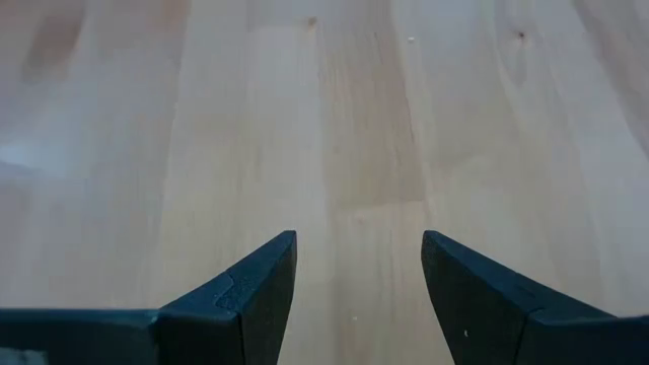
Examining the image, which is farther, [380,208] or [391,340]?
[380,208]

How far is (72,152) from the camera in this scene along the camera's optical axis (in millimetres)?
210

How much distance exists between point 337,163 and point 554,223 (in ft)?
0.331

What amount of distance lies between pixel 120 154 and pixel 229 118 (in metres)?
0.074

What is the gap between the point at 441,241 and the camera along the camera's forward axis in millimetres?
95

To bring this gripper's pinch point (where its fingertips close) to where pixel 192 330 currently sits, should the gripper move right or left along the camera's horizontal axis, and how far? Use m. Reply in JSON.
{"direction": "left", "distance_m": 0.028}

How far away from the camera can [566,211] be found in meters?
0.140

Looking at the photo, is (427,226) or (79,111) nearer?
(427,226)

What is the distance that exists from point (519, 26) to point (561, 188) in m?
0.094

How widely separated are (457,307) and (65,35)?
1.089 feet

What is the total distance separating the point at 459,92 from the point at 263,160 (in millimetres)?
110

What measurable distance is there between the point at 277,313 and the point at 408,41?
16.9 cm

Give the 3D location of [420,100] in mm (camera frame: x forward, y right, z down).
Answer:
(174, 49, -45)

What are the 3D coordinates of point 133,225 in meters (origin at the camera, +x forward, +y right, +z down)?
(0.181, -0.108, 0.022)

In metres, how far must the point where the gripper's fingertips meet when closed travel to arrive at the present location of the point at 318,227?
0.052

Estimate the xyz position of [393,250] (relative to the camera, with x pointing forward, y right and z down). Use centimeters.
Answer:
(14.9, 3.0, 3.0)

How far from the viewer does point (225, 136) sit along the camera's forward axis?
190 mm

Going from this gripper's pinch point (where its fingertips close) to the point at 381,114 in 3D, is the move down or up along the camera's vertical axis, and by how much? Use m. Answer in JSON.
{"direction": "up", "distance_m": 0.057}

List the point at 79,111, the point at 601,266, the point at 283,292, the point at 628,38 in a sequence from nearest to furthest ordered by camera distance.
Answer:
the point at 283,292 → the point at 601,266 → the point at 628,38 → the point at 79,111

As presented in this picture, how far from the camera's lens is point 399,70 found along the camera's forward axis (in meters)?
0.183

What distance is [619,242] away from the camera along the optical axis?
0.132 metres

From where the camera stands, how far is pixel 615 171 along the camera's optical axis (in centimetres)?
14.2

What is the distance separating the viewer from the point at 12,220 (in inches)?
7.84

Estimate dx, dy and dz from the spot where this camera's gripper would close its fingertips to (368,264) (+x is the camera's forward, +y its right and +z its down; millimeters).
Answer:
(39, 9, 17)

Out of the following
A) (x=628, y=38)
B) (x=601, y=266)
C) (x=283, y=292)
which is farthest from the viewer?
(x=628, y=38)

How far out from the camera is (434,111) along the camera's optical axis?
0.557 feet

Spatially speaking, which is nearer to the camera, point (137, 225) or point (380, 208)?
point (380, 208)
